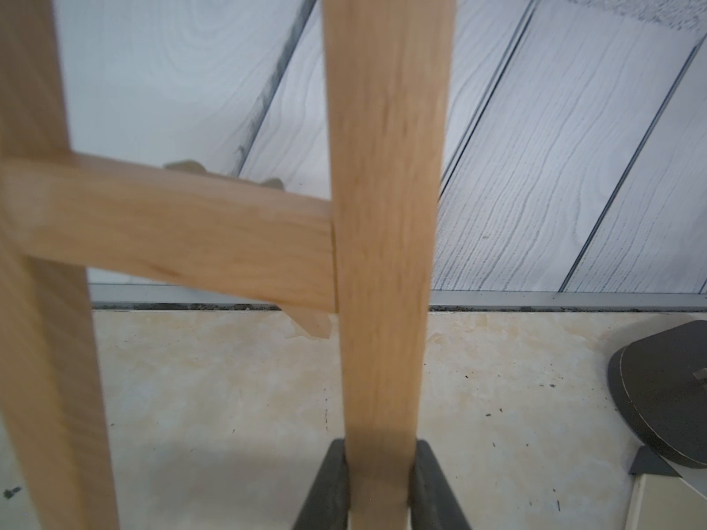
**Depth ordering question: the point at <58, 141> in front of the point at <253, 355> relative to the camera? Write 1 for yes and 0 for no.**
1

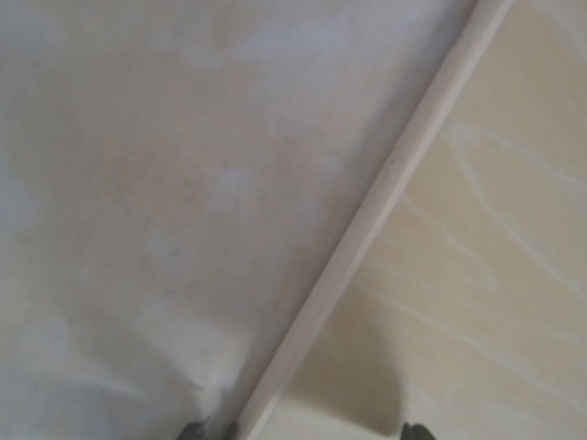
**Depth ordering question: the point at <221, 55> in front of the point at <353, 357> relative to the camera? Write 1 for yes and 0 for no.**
1

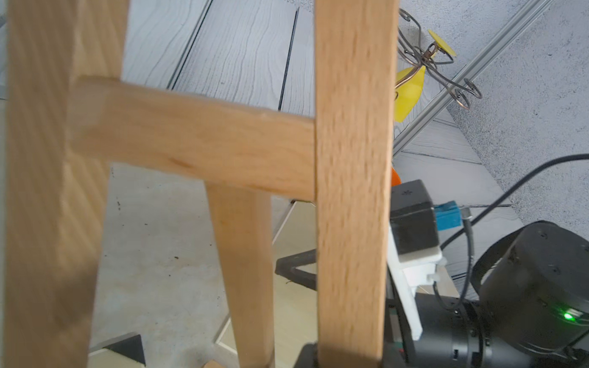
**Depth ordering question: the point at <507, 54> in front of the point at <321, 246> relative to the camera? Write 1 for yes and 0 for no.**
0

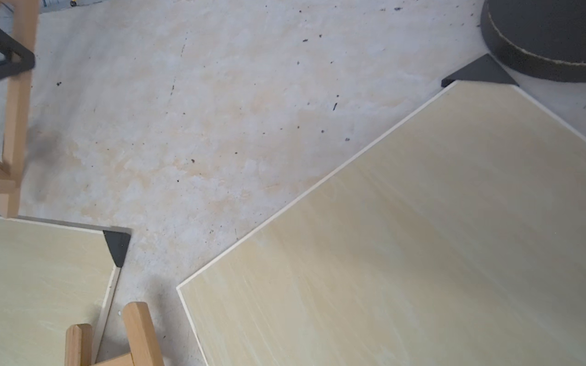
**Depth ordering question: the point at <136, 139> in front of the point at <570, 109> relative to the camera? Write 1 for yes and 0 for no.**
0

